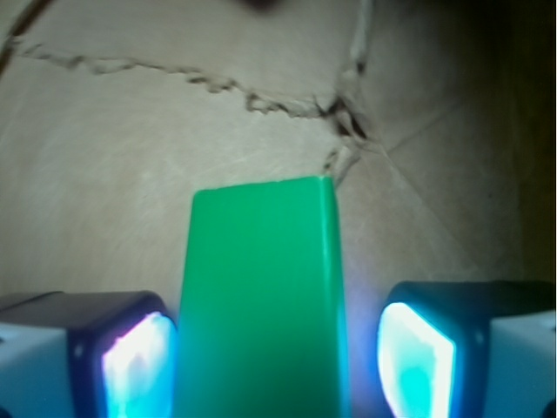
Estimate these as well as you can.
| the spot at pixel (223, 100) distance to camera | 0.07 m |
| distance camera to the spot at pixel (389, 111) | 0.08 m |
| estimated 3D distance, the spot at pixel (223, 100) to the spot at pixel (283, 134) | 0.02 m |
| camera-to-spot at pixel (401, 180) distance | 0.07 m |
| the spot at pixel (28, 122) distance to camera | 0.07 m |
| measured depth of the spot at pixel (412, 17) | 0.08 m |
